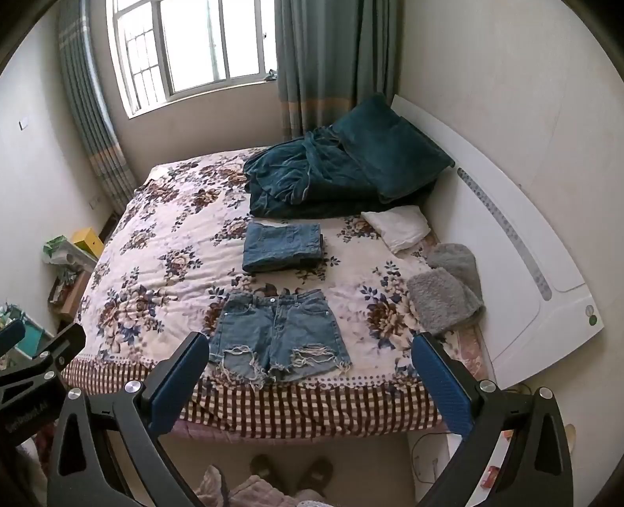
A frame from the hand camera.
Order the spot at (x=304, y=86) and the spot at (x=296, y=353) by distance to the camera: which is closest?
the spot at (x=296, y=353)

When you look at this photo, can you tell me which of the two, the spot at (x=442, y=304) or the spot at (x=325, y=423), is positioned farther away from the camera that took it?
the spot at (x=442, y=304)

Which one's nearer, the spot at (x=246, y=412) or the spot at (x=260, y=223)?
the spot at (x=246, y=412)

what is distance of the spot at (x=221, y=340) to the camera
about 81.9 cm

